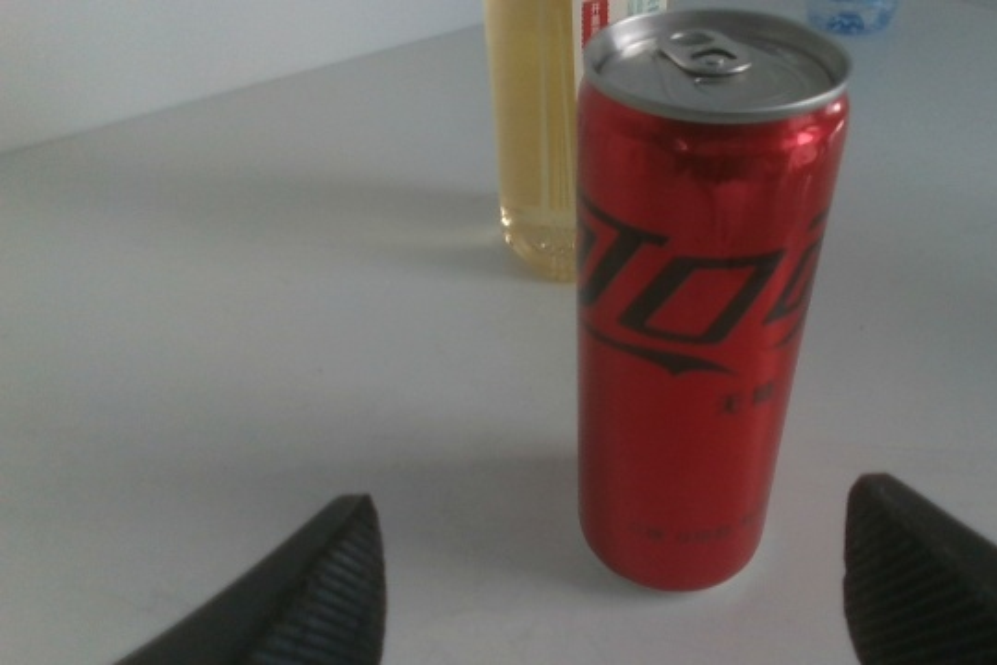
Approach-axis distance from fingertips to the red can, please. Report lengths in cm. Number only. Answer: 6.0
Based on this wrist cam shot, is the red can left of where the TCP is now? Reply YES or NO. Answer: NO.
